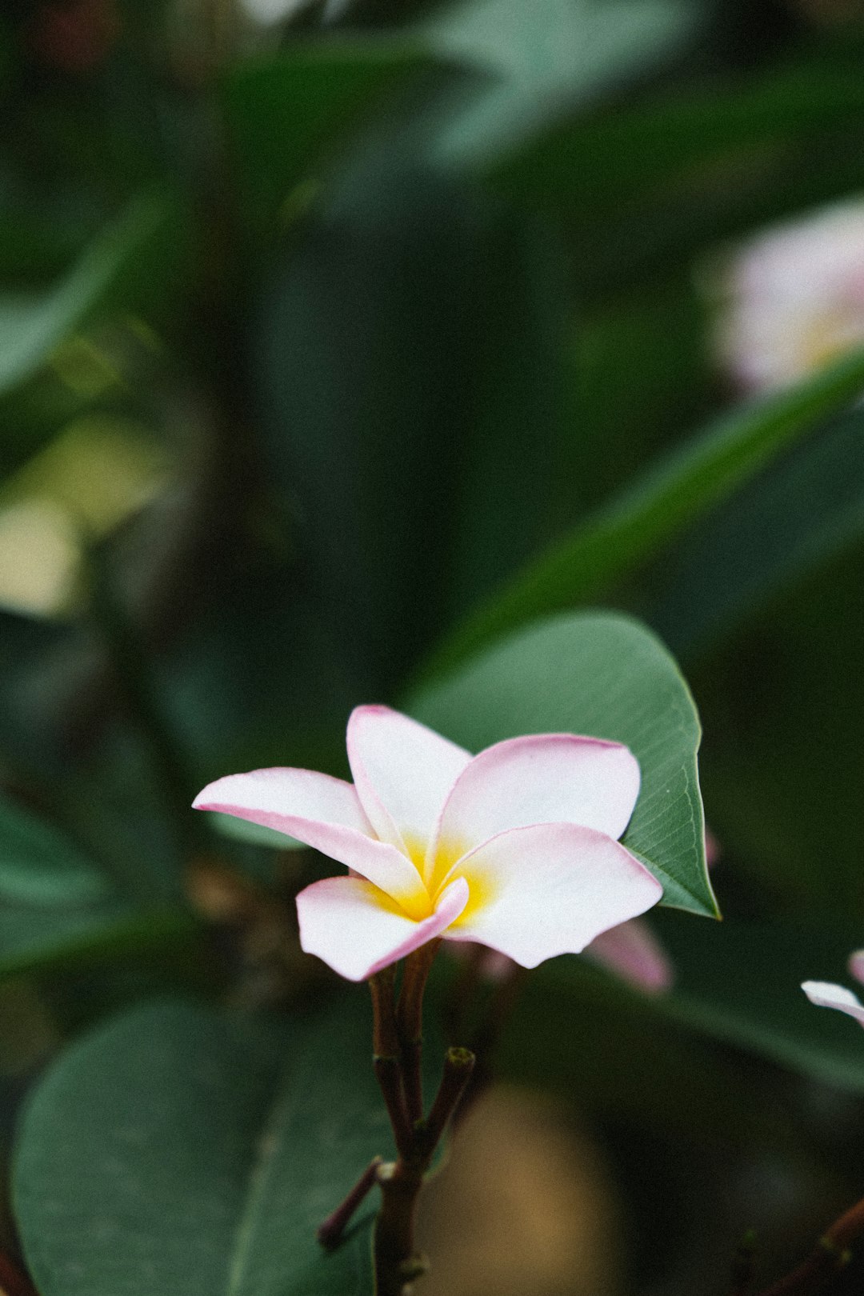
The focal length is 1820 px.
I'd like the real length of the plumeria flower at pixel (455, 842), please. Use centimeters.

About 7.1 cm.

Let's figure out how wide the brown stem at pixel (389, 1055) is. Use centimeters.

About 0.4 cm.

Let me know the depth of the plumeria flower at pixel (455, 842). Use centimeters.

About 28.5 cm.

